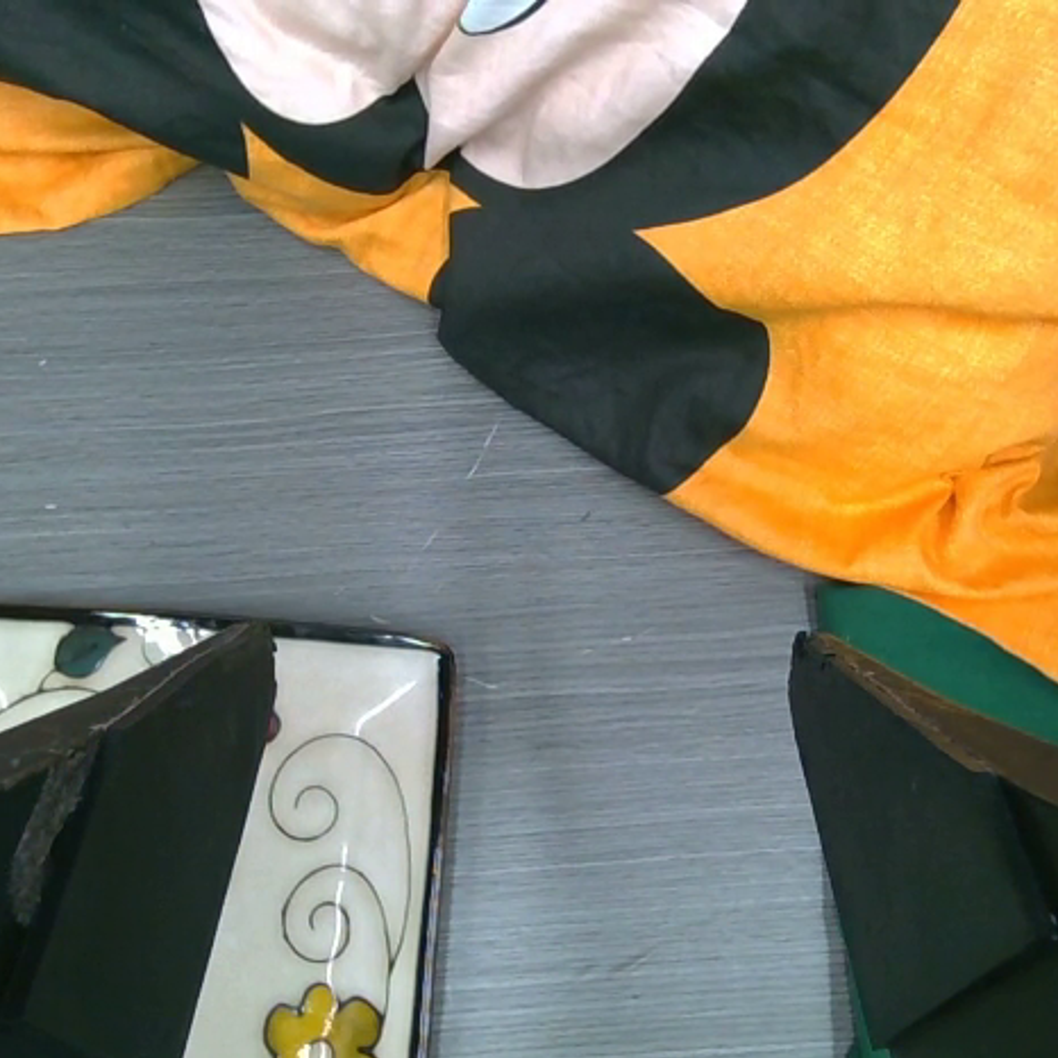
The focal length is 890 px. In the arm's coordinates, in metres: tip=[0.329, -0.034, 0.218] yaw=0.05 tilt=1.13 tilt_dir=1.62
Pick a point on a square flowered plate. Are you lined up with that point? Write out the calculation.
Square flowered plate: pixel (321, 966)
Going straight down, the gripper lands at: (532, 724)
Gap right in the picture ≈ -0.075 m
Gap up in the picture ≈ -0.085 m
Picture right, in the arm's axes = (cos(yaw), sin(yaw)) = (cos(0.05), sin(0.05)) = (0.999, 0.050)
Picture up, in the arm's axes = (-sin(yaw), cos(yaw)) = (-0.050, 0.999)
Move = gap right × picture right + gap up × picture up = -0.075 × (0.999, 0.050) + (-0.085) × (-0.050, 0.999) = (-0.071, -0.089) m
Target = tip + move = (0.329, -0.034) + (-0.071, -0.089) = (0.258, -0.123) m
Length of the move = √((-0.071)² + (-0.089)²) = 0.114 m
Lined up (within 0.02 m)? 0.114 ≥ 0.02, so no
